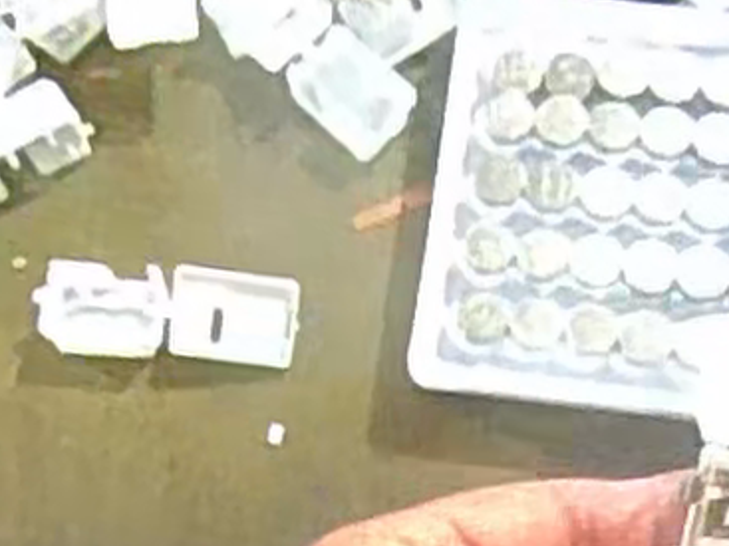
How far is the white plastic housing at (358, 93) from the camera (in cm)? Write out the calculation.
Endpoints: (304, 51), (397, 136)
True span ≈ 2.9 cm
Span in the image = √((397 - 304)² + (136 - 51)²) = 126 px
Focal length ≈ 1480 px
Depth = focal length × true span / span in the image = 1480 × 2.9 / 126 = 34.1 cm
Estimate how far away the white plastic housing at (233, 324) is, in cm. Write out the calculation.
Endpoints: (168, 309), (299, 326)
True span ≈ 2.9 cm
Span in the image = √((299 - 168)² + (326 - 309)²) = 132 px
Depth = focal length × true span / span in the image = 1480 × 2.9 / 132 = 32.5 cm
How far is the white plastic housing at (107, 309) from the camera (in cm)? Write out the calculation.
Endpoints: (31, 302), (168, 302)
True span ≈ 3.0 cm
Span in the image = 168 - 31 = 137 px
Depth = focal length × true span / span in the image = 1480 × 3.0 / 137 = 32.4 cm
